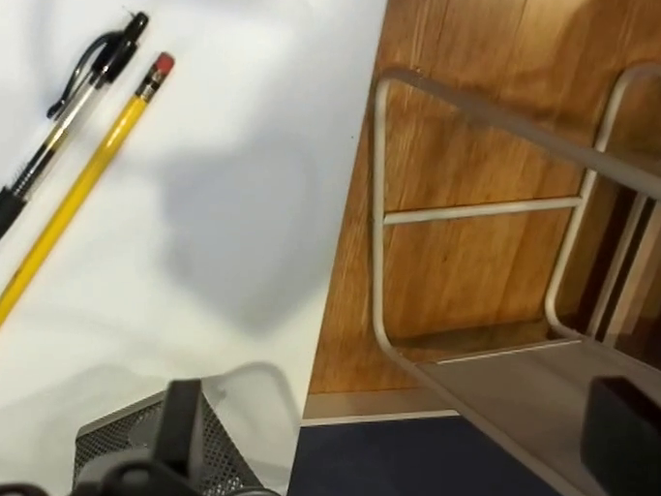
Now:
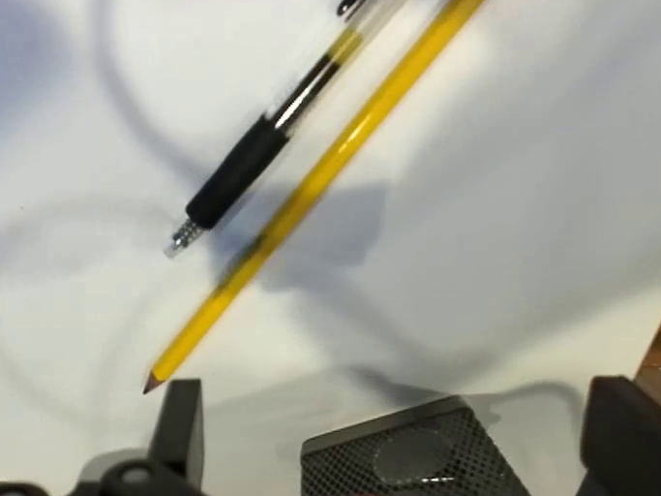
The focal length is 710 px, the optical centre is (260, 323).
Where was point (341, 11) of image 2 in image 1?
[49, 115]
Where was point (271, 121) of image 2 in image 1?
[10, 191]
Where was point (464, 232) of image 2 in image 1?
[168, 260]
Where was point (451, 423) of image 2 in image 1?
[189, 401]
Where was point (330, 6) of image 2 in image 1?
[41, 112]
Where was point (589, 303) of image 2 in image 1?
[269, 303]
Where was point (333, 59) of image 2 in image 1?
[49, 147]
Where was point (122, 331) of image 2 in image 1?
out of view
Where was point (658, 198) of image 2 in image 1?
[297, 226]
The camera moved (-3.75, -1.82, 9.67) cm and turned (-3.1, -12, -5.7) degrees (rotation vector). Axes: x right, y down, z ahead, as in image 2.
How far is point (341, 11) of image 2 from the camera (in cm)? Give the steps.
Same point in image 1: (49, 115)
Lens distortion: small
With the camera's turn undone = (49, 115) rotated by (3.1, 12, 5.7) degrees = (224, 68)
Shift in x = 224 - 341 = -117 px
Pixels from centre = 224 - 260 = -36 px
Depth = (focal length * move right - pixels from centre * move ahead) / shift = (710 * (-3.75) - (-36) * 9.67) / (-117) = (-2662.5 - (-348.12)) / (-117) = -2314.38 / (-117) = 19.8 cm
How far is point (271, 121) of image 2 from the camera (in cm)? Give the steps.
Same point in image 1: (10, 191)
Lens distortion: small
With the camera's turn undone = (10, 191) rotated by (3.1, 12, 5.7) degrees = (181, 142)
Shift in x = 181 - 271 = -90 px
Pixels from centre = 181 - 260 = -79 px
Depth = (focal length * move right - pixels from centre * move ahead) / shift = (710 * (-3.75) - (-79) * 9.67) / (-90) = (-2662.5 - (-763.93)) / (-90) = -1898.57 / (-90) = 21.1 cm
